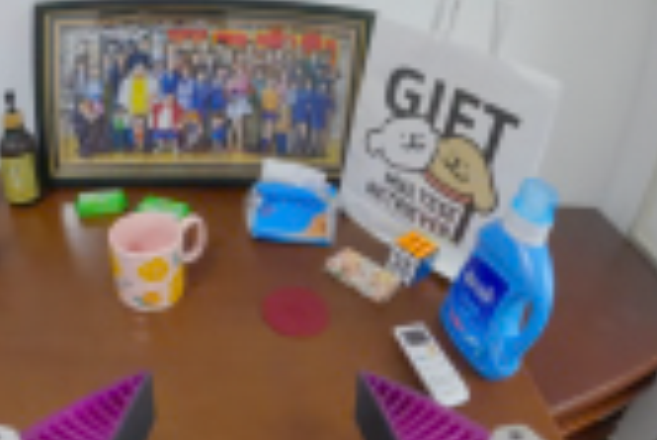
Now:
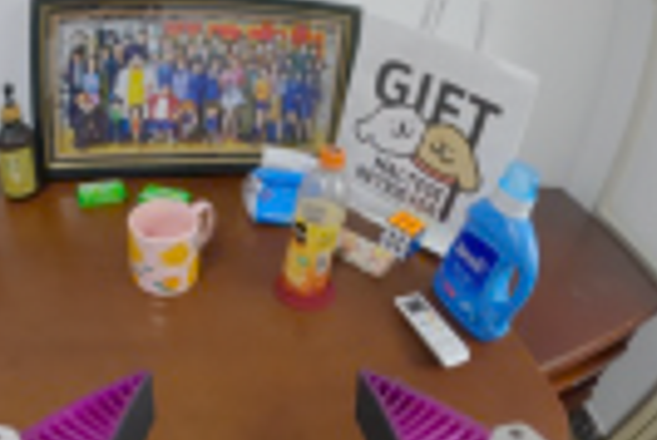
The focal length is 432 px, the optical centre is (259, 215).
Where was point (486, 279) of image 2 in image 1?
[495, 311]
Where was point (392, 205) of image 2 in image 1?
[403, 224]
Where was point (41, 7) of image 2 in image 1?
[45, 14]
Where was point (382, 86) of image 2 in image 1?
[393, 95]
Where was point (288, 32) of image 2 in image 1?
[298, 38]
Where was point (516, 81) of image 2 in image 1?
[535, 88]
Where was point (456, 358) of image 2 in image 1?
[456, 397]
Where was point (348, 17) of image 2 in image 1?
[362, 22]
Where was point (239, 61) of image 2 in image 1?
[246, 70]
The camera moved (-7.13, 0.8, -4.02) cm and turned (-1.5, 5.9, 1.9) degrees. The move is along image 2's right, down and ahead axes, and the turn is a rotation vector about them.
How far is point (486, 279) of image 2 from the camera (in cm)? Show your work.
Same point in image 1: (495, 311)
Lens distortion: too large to triangulate
Depth by eye ~ 52.8 cm
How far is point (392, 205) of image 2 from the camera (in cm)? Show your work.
Same point in image 1: (403, 224)
Lens distortion: small
With the camera's turn undone = (403, 224) rotated by (1.5, -5.9, -1.9) degrees = (355, 209)
Disparity in x = 355 - 392 = -37 px
Pixels from centre = 355 - 259 = 96 px
Depth = (focal length * move right - pixels from centre * move ahead) / disparity = (432 * (-7.13) - 96 * (-4.02)) / (-37) = (-3080.16 - (-385.92)) / (-37) = -2694.24 / (-37) = 72.8 cm
